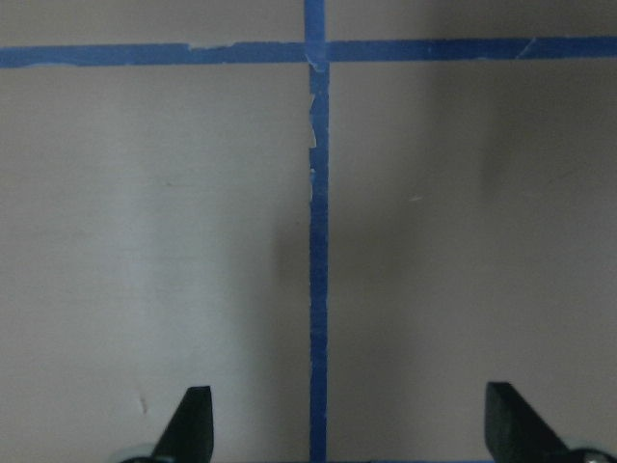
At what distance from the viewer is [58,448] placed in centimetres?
23.2

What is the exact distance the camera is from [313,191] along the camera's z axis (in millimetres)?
203

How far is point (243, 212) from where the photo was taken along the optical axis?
20.5 centimetres

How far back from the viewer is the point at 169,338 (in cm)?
21.9

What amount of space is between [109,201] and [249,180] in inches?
2.56

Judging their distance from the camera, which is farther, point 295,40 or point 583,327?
point 583,327

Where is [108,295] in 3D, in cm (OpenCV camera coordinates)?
(-9.7, 3.0, 21.4)

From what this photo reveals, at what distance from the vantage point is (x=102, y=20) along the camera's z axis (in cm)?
18.8

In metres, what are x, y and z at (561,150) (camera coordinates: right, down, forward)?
(0.111, -0.037, 0.199)

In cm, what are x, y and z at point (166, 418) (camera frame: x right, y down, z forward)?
(-7.4, 9.4, 22.8)

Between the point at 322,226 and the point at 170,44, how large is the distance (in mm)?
102

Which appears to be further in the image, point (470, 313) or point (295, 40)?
point (470, 313)

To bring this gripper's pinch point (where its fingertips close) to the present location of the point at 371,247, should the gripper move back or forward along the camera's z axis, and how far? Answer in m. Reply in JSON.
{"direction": "forward", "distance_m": 0.048}

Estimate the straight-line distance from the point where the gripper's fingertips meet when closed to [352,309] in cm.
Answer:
5.9

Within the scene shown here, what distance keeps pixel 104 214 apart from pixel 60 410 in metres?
0.106

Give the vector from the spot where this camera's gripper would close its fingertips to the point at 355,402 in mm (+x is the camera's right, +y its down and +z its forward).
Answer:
(10, 28, 65)

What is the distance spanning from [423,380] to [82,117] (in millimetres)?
202

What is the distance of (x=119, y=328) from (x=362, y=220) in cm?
12.9

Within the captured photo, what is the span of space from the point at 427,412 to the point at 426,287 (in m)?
0.066

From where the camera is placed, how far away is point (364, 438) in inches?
9.05

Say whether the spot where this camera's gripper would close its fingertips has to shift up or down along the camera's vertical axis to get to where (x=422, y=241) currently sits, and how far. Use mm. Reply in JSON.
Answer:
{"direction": "up", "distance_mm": 54}

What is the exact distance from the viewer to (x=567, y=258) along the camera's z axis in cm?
20.9

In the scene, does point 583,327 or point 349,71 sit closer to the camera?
point 349,71

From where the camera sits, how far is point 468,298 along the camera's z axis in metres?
0.214

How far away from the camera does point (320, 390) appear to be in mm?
225
